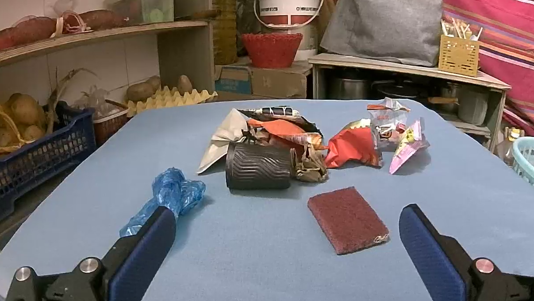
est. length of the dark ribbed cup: 7.3cm
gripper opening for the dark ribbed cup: 5.0cm
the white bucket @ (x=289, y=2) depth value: 106.7cm
